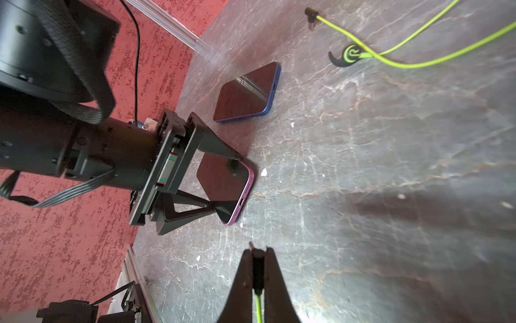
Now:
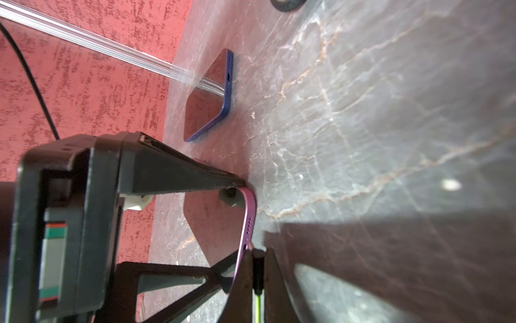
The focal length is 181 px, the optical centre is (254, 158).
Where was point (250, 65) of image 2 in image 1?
[296, 86]
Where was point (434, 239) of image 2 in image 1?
[388, 218]
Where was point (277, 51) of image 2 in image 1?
[322, 87]
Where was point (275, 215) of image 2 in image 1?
[298, 195]
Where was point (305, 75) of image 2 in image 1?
[340, 114]
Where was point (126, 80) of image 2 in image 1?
[152, 41]
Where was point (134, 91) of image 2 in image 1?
[157, 54]
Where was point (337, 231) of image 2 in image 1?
[340, 210]
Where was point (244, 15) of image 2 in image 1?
[297, 42]
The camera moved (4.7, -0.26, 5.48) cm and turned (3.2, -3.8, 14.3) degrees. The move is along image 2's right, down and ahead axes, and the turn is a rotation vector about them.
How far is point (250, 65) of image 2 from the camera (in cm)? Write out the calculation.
Match in image 1: (296, 86)
Lens distortion: small, but non-square pixels can throw off triangulation
Estimated depth ≈ 15.7 cm
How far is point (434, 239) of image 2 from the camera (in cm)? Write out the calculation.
Match in image 1: (388, 218)
Lens distortion: small
Without the rotation = (388, 218) rotated by (-3.2, 3.8, -14.3) degrees = (423, 194)
Shift in y = 194 − 239 = -45 px
Pixels from centre = 194 − 158 = 36 px
Depth = (focal length × move down − pixels from centre × move ahead) / shift = (181 × (-0.26) − 36 × 5.48) / (-45) = (-47.06 − 197.28) / (-45) = -244.34 / (-45) = 5.4 cm
